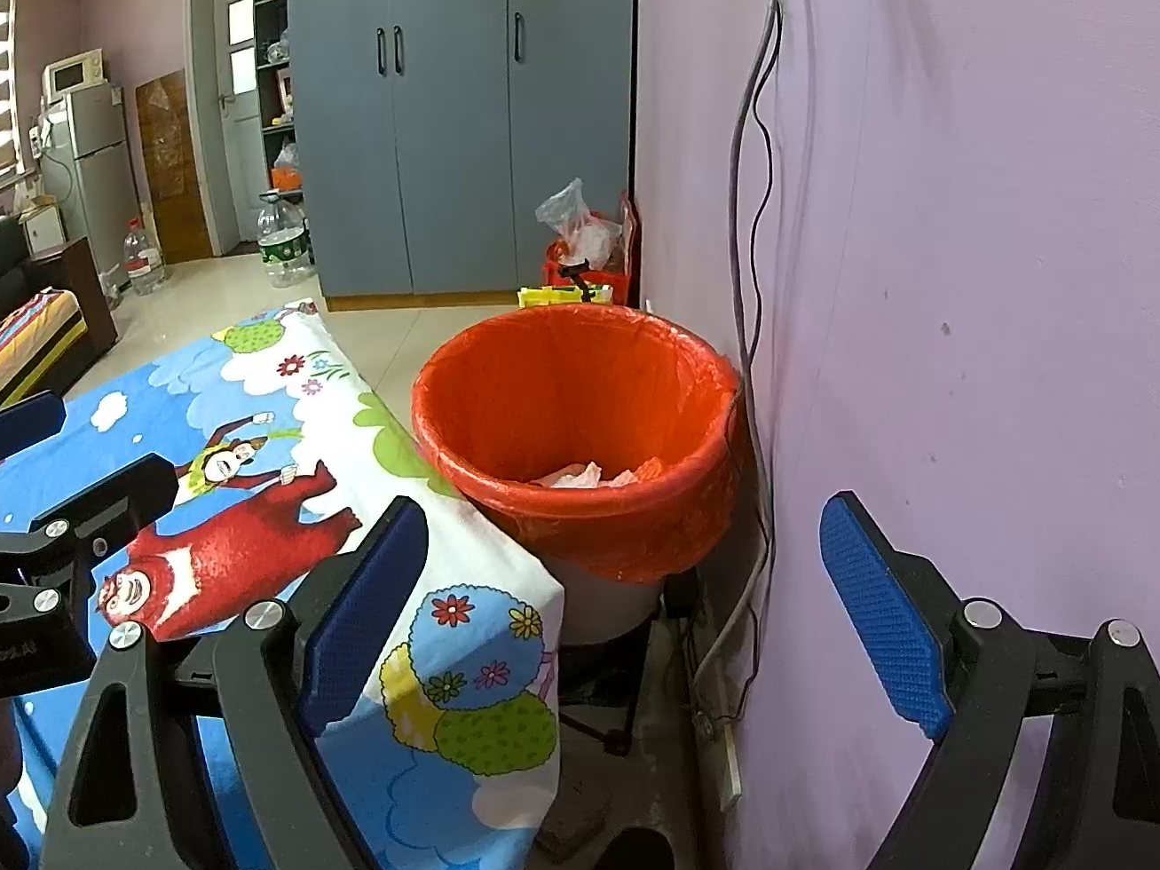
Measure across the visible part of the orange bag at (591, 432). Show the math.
True span ≈ 27.4 cm
Edge pixels: (422, 369), (738, 488)
Span in the image = √((738 − 422)² + (488 − 369)²) = 338 px
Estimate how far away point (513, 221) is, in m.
1.82
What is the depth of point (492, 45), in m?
1.50
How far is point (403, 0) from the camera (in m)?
1.38
